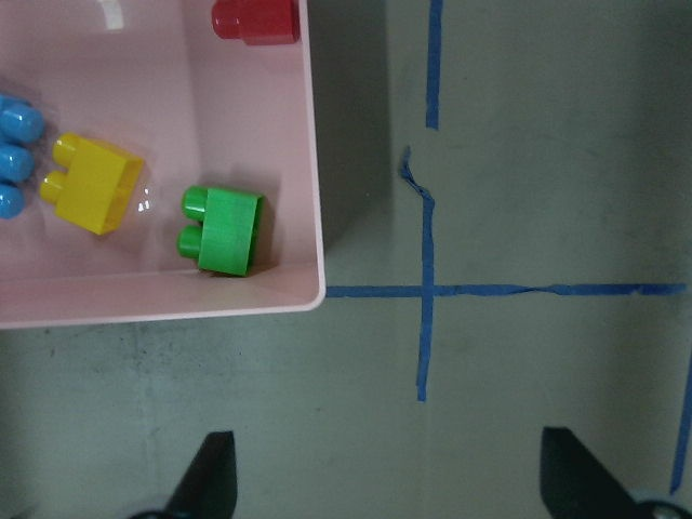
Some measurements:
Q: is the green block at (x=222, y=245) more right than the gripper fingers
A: No
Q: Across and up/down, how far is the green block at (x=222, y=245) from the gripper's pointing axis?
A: It's 11.0 cm left and 4.3 cm up.
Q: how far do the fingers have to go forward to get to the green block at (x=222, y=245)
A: Looks like 23.5 cm.
